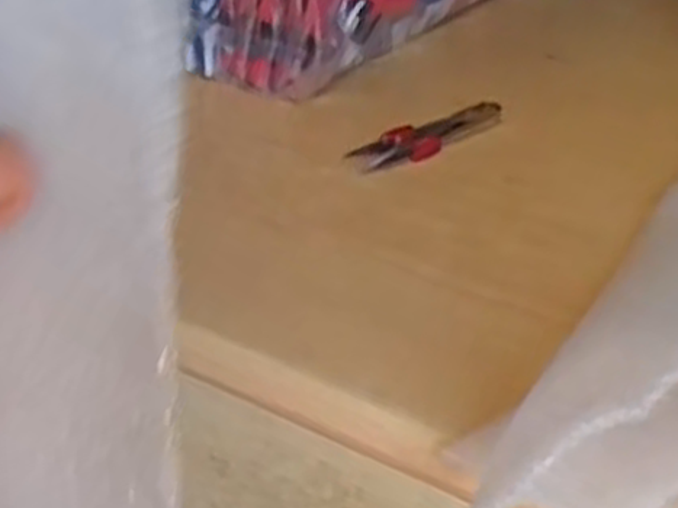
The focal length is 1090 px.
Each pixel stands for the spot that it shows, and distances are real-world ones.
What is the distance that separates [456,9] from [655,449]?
17.50 inches

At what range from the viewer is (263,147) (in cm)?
57.9

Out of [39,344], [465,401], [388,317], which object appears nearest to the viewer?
[39,344]

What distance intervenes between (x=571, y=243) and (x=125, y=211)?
33.8cm

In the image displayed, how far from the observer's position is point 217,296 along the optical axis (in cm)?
43.4

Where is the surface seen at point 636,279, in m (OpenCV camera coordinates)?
(0.115, 0.010, 0.432)

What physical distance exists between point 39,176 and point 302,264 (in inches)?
10.42

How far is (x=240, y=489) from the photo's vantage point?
49.1 cm

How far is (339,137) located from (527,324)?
0.189 meters

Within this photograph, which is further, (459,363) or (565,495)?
(459,363)

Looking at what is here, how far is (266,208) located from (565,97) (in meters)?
0.242

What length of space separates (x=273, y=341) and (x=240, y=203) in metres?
0.110

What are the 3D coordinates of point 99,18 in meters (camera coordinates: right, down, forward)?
(-0.046, -0.045, 0.205)

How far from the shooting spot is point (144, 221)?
19.7 centimetres

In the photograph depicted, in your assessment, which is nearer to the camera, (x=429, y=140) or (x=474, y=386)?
(x=474, y=386)

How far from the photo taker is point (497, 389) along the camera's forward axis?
1.347ft

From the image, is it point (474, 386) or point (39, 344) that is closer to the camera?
point (39, 344)

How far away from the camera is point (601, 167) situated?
1.879 feet

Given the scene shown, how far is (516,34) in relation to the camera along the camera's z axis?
756 mm

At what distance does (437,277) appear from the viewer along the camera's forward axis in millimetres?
475

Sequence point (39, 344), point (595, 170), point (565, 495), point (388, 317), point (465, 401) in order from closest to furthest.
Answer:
point (39, 344)
point (565, 495)
point (465, 401)
point (388, 317)
point (595, 170)

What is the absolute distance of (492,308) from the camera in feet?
1.499

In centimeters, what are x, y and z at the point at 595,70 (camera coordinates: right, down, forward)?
(16.4, -11.7, 70.7)
